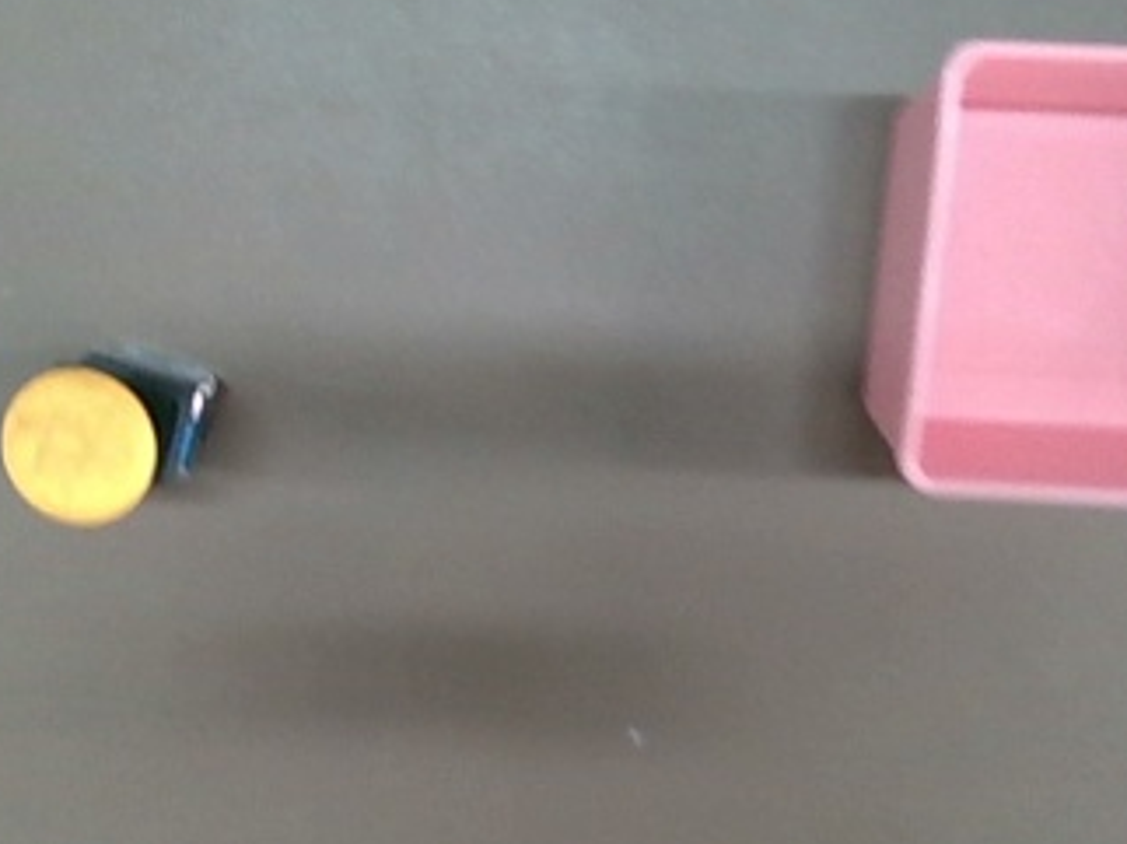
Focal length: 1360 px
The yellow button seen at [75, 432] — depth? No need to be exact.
Close to 337 mm.

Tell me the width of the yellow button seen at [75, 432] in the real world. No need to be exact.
Approximately 39 mm.

